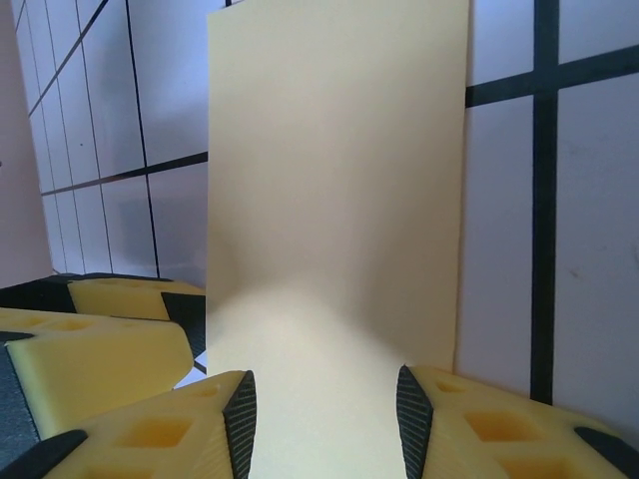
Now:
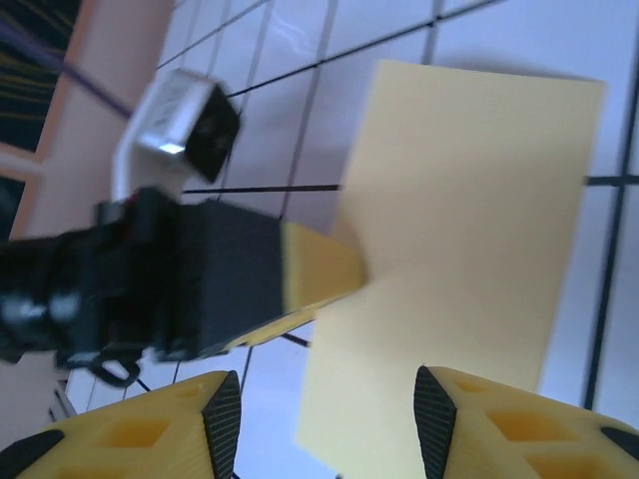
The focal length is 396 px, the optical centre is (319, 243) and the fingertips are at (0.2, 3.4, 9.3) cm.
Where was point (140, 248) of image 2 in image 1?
out of view
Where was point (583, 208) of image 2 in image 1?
[472, 140]
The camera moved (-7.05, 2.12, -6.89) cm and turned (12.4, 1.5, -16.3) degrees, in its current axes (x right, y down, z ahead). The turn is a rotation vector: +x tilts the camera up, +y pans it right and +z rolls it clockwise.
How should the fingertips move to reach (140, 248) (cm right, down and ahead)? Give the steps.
Same point in image 1: out of view, so can't triangulate
Estimated depth ≈ 14.6 cm
Right of the camera = (x - centre x) * depth / focal length = (140 - 319) * 14.6 / 396 = -6.6 cm
Down from the camera = (y - centre y) * depth / focal length = (248 - 243) * 14.6 / 396 = 0.2 cm
From the fingertips = (right, down, depth) - fingertips = (-6.6, 0.2, 14.6) - (0.2, 3.4, 9.3) = (-6.8, -3.2, 5.3) cm
Is that point where the fingertips would close? no
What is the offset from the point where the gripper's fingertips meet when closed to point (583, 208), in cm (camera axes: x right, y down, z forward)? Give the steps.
Same point in image 1: (472, 140)
Lens distortion: small
Without the rotation = (472, 140) rotated by (-12.4, -1.5, 16.3) degrees = (467, 271)
Parallax in x = 467 - 583 = -116 px
Pixels from centre = 467 - 319 = 148 px
Depth = (focal length * move right - pixels from centre * move ahead) / parallax = (396 * (-7.05) - 148 * (-6.89)) / (-116) = (-2791.8 - (-1019.72)) / (-116) = -1772.08 / (-116) = 15.3 cm
Right of the camera ≈ 10.4 cm
Down from the camera ≈ -1.4 cm
From the fingertips = (right, down, depth) - fingertips = (10.4, -1.4, 15.3) - (0.2, 3.4, 9.3) = (10.2, -4.8, 6.0) cm
Is that point where the fingertips would close? no
